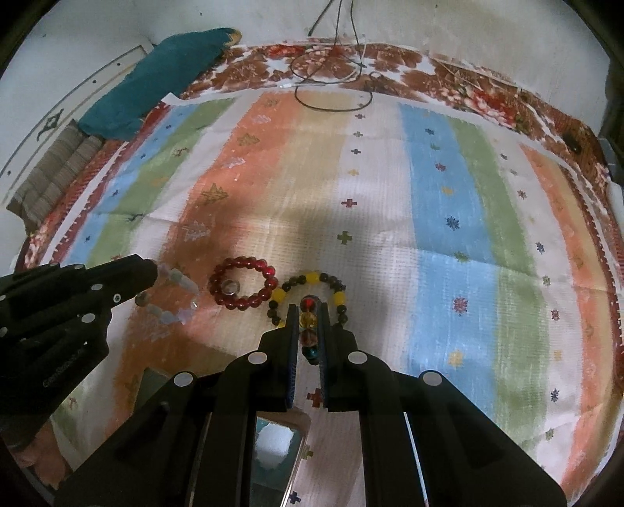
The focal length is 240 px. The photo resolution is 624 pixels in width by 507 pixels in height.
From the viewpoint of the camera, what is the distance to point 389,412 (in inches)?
2.09

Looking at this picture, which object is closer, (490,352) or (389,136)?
(490,352)

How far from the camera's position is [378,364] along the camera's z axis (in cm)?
7.4

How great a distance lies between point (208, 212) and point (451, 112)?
57.5 cm

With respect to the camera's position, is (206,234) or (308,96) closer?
(206,234)

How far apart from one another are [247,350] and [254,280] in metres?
0.075

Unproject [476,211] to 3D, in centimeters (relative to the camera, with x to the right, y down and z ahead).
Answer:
(23.9, -6.3, 28.3)

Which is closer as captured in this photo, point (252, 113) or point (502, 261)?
point (502, 261)

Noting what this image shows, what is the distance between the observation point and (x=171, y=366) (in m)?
0.204

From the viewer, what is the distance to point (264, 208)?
30.1cm

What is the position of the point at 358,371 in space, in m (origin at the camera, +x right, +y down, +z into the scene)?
(0.016, 0.039, 0.072)

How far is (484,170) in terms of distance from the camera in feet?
1.082

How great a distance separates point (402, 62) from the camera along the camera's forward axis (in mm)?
513

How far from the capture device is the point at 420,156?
341mm

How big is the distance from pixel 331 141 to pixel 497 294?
33.5cm

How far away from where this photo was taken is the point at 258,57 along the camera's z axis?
58.3 cm

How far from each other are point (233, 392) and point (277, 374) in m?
0.017
